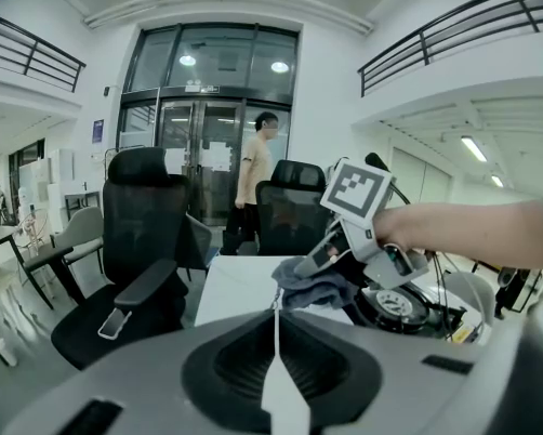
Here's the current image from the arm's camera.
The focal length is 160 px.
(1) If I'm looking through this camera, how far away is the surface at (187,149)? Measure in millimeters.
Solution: 2810 millimeters.
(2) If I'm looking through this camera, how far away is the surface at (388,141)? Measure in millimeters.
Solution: 3017 millimeters.
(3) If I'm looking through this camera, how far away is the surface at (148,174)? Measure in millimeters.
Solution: 625 millimeters.
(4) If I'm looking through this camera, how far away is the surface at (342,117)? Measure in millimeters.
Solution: 2778 millimeters.
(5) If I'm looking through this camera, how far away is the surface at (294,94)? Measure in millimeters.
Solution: 2704 millimeters.
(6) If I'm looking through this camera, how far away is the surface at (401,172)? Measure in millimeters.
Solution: 3288 millimeters.
